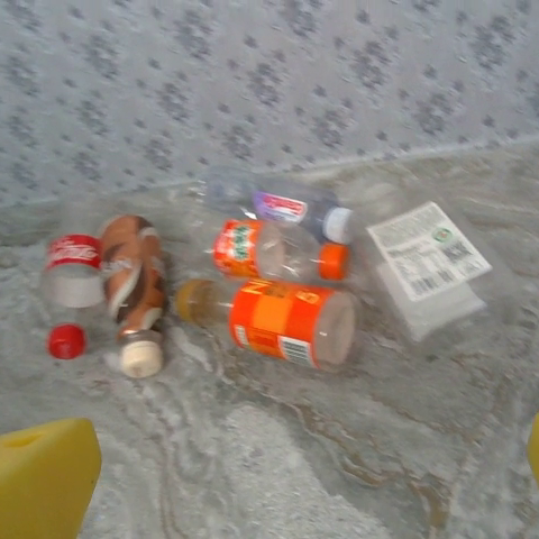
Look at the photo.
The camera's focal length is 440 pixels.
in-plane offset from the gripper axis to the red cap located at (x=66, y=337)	209 millimetres to the left; 141 millimetres down.
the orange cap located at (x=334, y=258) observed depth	360 millimetres.
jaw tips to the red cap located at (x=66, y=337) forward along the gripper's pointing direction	246 millimetres.
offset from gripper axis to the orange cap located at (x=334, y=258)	20 millimetres to the right; 73 millimetres down.
